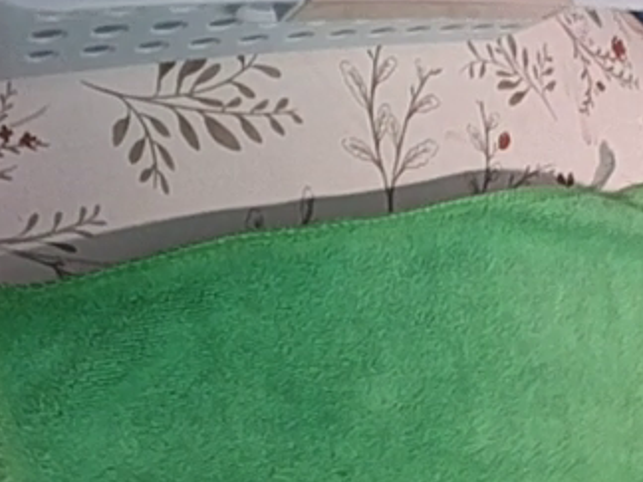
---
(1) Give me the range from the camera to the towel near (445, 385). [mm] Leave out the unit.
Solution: 228
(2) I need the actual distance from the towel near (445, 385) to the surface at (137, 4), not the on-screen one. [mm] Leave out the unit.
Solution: 169
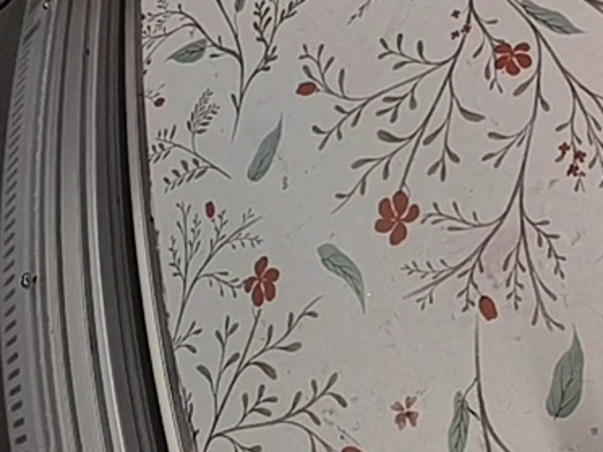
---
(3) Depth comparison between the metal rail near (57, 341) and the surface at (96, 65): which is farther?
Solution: surface at (96, 65)
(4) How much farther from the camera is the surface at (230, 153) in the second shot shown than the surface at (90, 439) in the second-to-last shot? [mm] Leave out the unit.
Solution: 85
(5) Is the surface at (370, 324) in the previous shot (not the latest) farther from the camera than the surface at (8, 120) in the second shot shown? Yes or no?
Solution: no
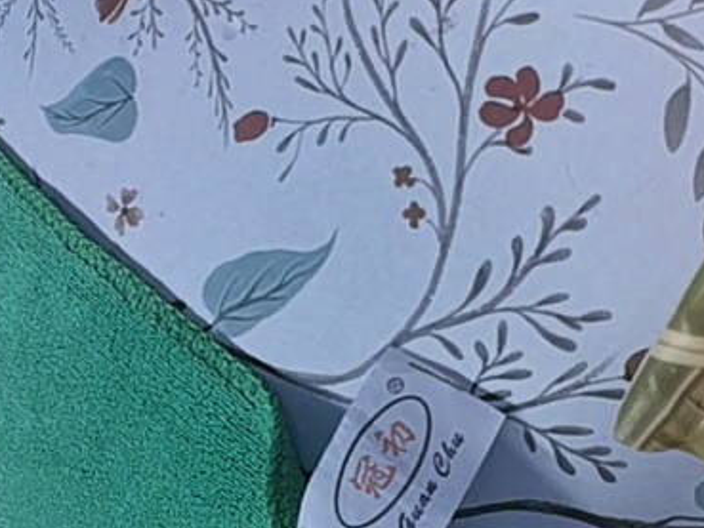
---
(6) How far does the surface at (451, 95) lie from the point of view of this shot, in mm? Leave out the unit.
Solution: 106
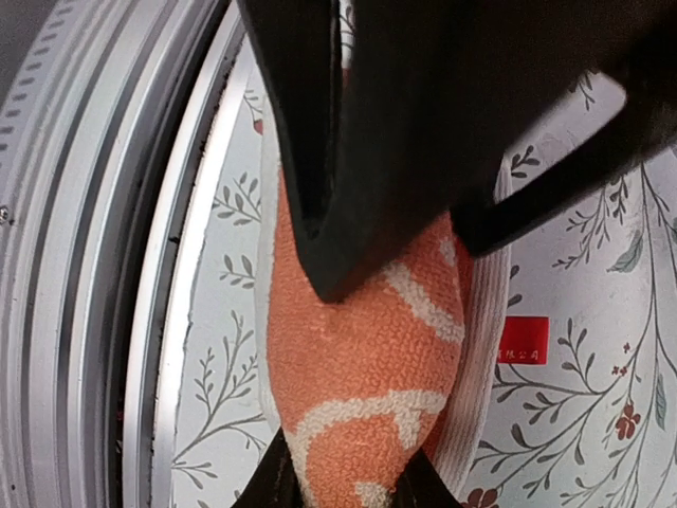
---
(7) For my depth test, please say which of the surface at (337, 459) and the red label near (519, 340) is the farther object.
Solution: red label near (519, 340)
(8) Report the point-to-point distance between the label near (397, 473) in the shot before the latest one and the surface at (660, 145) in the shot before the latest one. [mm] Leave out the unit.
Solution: 70
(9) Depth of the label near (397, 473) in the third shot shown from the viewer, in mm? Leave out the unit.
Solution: 107
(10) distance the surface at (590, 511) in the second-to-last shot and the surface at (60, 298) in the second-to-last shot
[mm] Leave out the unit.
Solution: 129
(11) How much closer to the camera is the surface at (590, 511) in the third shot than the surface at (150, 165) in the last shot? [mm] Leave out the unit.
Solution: 35
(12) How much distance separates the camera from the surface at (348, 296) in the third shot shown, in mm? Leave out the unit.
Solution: 118
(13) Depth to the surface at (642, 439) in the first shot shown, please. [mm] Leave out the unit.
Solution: 282
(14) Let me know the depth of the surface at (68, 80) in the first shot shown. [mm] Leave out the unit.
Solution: 179
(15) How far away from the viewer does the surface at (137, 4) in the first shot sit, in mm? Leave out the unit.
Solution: 105
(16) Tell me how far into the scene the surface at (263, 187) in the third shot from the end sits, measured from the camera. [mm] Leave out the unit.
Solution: 238
